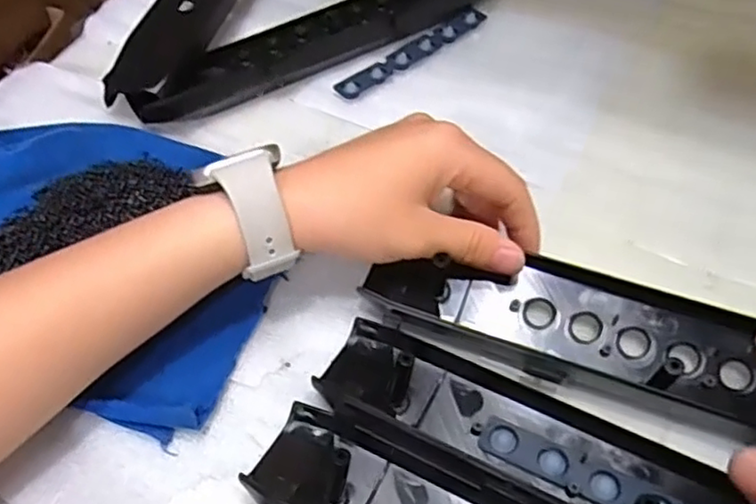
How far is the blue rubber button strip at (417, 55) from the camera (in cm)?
44.3
